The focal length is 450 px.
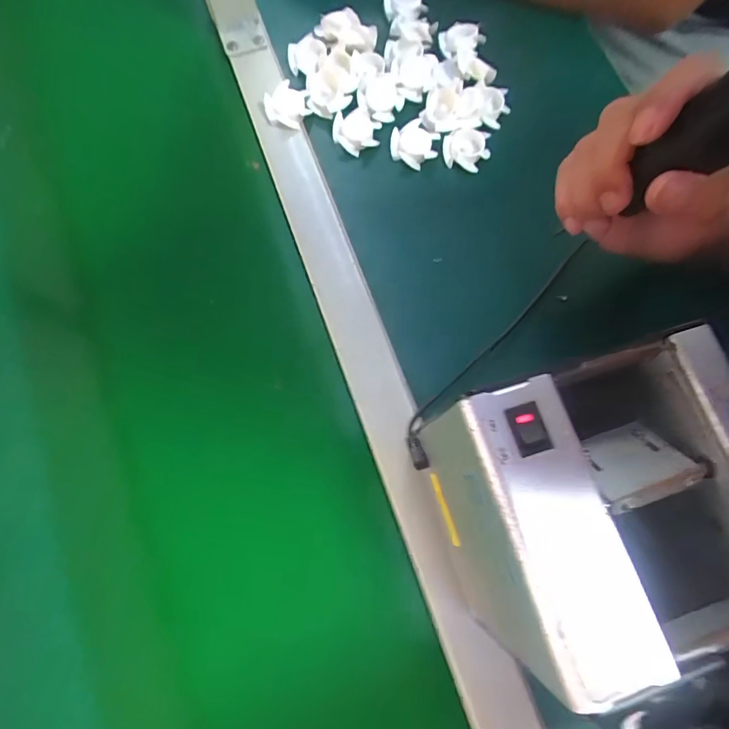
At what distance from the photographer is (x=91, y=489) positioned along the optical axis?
2.092 ft

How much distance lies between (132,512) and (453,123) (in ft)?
2.134

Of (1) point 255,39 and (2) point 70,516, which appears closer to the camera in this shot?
(1) point 255,39

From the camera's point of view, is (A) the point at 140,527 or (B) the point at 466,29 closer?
(B) the point at 466,29

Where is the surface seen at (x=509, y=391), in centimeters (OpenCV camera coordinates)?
(6.2, 1.1, 19.2)

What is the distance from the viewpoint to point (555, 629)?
16.8 centimetres

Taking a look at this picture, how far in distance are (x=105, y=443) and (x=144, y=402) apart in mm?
91

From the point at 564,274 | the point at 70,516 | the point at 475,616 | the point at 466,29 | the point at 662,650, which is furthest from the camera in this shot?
the point at 70,516

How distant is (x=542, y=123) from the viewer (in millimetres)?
422

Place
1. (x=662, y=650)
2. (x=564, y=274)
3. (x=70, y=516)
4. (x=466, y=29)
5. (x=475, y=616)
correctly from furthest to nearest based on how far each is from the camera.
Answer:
1. (x=70, y=516)
2. (x=466, y=29)
3. (x=564, y=274)
4. (x=475, y=616)
5. (x=662, y=650)

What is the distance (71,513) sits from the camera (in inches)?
24.09

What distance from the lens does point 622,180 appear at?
227 mm

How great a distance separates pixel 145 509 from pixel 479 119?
26.09 inches

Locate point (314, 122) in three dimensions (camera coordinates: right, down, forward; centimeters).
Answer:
(-4.4, -21.4, 39.8)

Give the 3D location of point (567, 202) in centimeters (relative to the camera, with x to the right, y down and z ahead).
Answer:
(11.9, -9.4, 26.3)

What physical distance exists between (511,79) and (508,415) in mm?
351

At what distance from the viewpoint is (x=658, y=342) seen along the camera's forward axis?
0.204 meters

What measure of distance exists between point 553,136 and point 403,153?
0.158 metres

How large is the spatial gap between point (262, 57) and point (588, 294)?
1.177ft

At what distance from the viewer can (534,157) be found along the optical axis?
0.429 meters

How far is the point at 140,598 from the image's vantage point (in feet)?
1.898

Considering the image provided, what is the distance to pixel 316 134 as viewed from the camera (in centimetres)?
40.0
